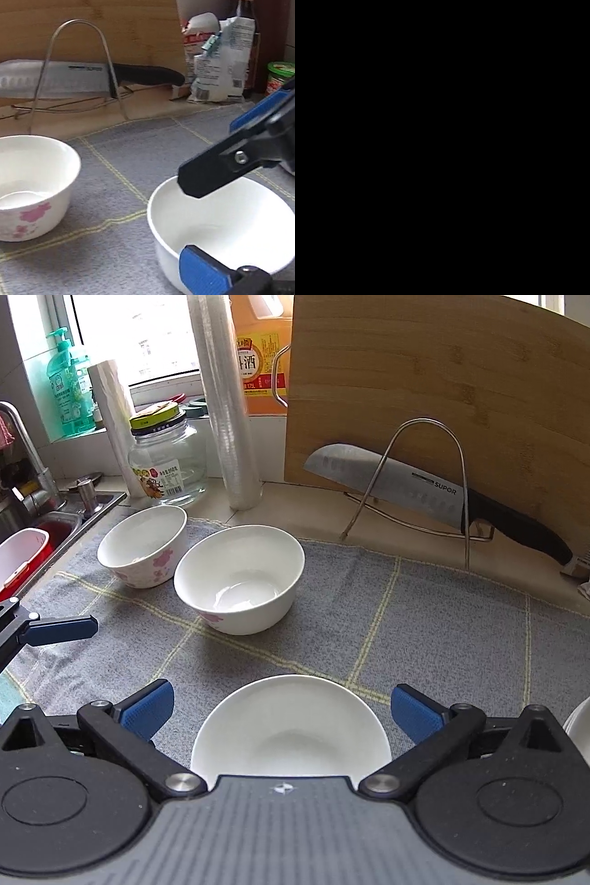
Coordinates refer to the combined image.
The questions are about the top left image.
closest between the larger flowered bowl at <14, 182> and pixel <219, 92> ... the larger flowered bowl at <14, 182>
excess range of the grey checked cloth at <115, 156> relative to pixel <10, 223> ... 6.7in
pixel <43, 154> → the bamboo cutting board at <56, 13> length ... 8.0in
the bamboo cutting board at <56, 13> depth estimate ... 15.3in
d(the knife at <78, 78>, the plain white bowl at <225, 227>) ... 10.1in
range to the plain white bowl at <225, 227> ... 10.3in
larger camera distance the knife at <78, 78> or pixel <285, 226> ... the knife at <78, 78>
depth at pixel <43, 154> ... 11.5in
